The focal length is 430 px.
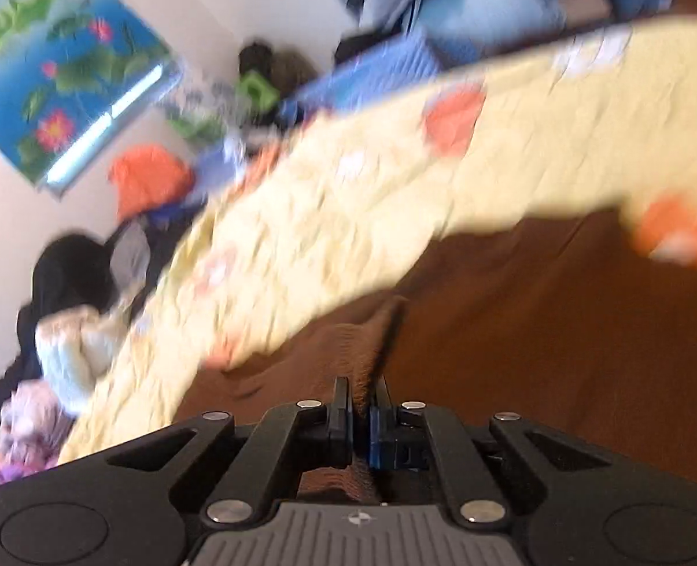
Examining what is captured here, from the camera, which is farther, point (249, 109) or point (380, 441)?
point (249, 109)

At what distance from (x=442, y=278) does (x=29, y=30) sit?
9.012ft

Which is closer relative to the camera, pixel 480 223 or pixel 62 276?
pixel 480 223

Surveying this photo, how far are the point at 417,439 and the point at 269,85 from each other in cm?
276.8

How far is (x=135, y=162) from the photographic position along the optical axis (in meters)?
1.49

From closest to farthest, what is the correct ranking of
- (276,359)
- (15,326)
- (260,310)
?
(276,359)
(260,310)
(15,326)

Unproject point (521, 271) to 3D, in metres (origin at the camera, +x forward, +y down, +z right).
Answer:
(0.272, -0.008, 0.115)

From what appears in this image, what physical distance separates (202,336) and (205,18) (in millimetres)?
2906

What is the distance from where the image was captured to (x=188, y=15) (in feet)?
7.94

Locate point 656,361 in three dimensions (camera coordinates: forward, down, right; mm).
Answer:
(173, 39, 154)

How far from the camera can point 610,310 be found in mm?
210

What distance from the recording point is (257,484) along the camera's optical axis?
0.06 meters

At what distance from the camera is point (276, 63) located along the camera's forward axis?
2607 mm

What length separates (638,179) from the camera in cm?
25.2

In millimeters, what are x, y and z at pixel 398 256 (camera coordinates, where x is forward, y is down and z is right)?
(379, -23, 44)

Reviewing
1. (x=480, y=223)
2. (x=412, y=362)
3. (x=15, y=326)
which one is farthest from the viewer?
(x=15, y=326)

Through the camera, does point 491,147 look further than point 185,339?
No

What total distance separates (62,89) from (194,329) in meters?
2.22

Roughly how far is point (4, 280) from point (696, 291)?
2.39 metres

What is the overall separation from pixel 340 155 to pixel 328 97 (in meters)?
0.40

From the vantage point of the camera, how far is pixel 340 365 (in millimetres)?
312

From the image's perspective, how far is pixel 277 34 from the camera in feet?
8.54

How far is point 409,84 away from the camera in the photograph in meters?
0.79
